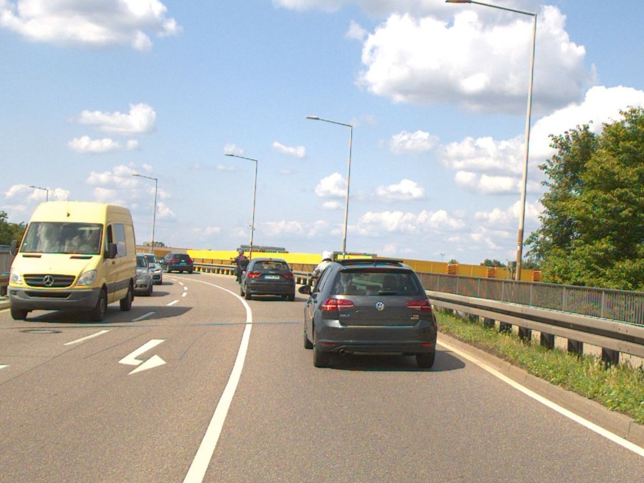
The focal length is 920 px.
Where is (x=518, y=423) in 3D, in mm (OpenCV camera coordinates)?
(1873, 1650, 8682)

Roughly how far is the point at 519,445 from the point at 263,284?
2327 cm

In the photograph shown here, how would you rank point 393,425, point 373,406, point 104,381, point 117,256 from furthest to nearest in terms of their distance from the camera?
1. point 117,256
2. point 104,381
3. point 373,406
4. point 393,425

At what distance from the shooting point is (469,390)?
1095 cm

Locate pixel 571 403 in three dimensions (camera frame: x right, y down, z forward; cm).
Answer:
(265, 164, 968)

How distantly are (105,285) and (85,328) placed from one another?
208cm

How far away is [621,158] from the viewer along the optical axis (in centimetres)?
2468

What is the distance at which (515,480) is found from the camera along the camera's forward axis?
246 inches

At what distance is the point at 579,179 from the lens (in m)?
27.8

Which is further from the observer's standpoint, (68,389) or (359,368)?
(359,368)

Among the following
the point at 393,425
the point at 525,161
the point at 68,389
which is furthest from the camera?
the point at 525,161

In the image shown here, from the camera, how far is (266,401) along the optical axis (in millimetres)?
9820

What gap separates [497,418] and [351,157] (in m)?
43.1

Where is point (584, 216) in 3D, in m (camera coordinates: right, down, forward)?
(6.90, -0.63, 24.02)

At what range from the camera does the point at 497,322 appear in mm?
17363

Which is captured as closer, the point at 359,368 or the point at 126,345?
the point at 359,368

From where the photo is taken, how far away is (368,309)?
1199 centimetres

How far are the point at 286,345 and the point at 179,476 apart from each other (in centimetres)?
949

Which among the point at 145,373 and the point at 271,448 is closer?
the point at 271,448

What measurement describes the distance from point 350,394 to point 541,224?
17484 millimetres

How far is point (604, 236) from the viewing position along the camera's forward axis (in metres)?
25.5

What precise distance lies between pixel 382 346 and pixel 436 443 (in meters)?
4.31

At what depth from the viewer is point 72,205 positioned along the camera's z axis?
72.6 feet
